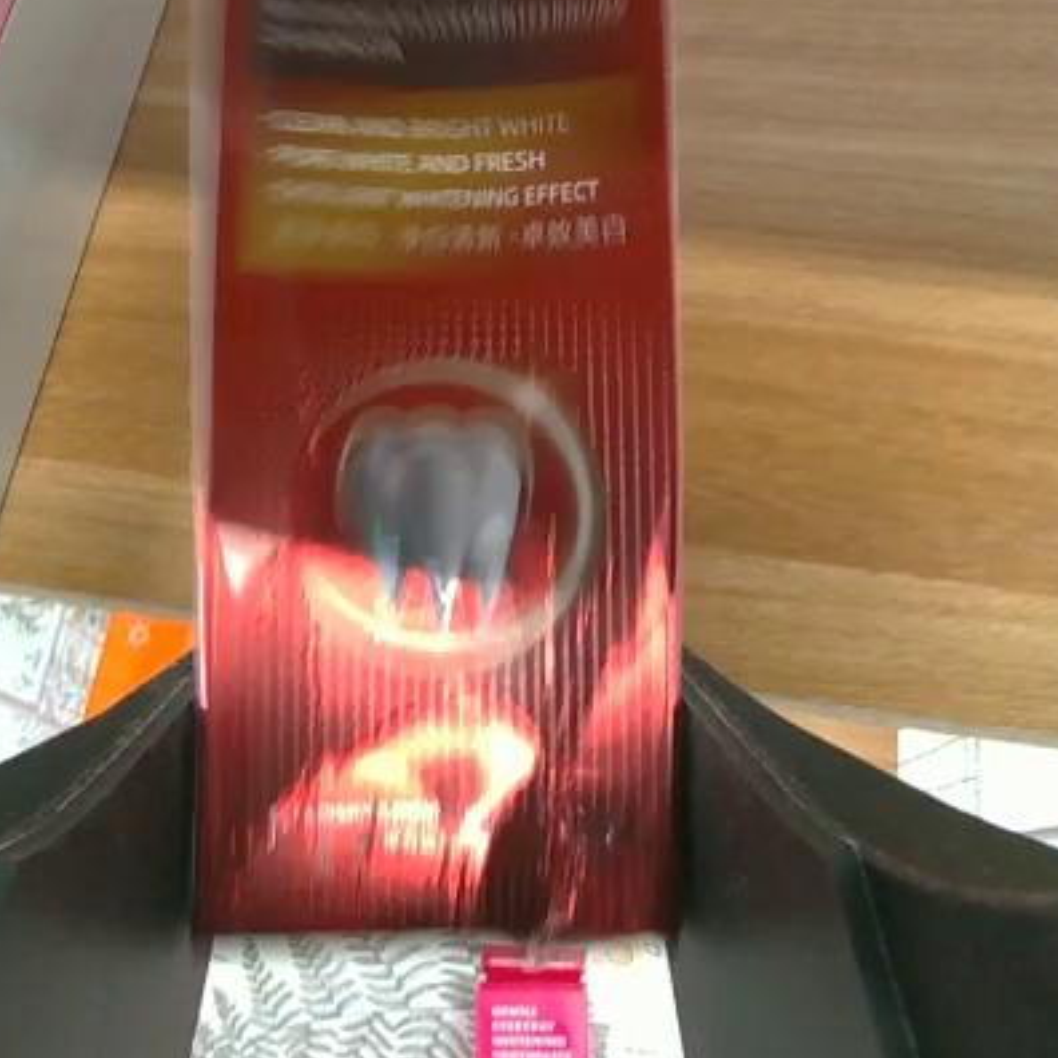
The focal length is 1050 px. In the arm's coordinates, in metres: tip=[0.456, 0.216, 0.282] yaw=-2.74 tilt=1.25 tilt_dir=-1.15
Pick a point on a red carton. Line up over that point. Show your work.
Red carton: pixel (439, 359)
Spot straight below the gripper: (440, 659)
Gap right in the image ≈ 0.003 m
Gap up in the image ≈ 0.022 m
Image right, in the arm's axes = (cos(yaw), sin(yaw)) = (cos(-2.74), sin(-2.74)) = (-0.920, -0.391)
Image up, in the arm's axes = (-sin(yaw), cos(yaw)) = (0.391, -0.920)
Move = gap right × image right + gap up × image up = 0.003 × (-0.920, -0.391) + 0.022 × (0.391, -0.920) = (0.006, -0.021) m
New position = tip + move = (0.456, 0.216) + (0.006, -0.021) = (0.462, 0.195) m
Distance to move = √(0.006² + (-0.021)²) = 0.022 m
Lined up before moving (within 0.02 m)? 0.022 ≥ 0.02, so no
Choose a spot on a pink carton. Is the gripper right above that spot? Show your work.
Pink carton: pixel (535, 1013)
Spot straight below the gripper: (440, 659)
Gap right in the image ≈ 0.020 m
Gap up in the image ≈ -0.060 m
Image right, in the arm's axes = (cos(yaw), sin(yaw)) = (cos(-2.74), sin(-2.74)) = (-0.920, -0.391)
Image up, in the arm's axes = (-sin(yaw), cos(yaw)) = (0.391, -0.920)
Move = gap right × image right + gap up × image up = 0.020 × (-0.920, -0.391) + (-0.060) × (0.391, -0.920) = (-0.042, 0.047) m
New position = tip + move = (0.456, 0.216) + (-0.042, 0.047) = (0.414, 0.263) m
Distance to move = √((-0.042)² + 0.047²) = 0.063 m
Lined up (within 0.02 m)? 0.063 ≥ 0.02, so no
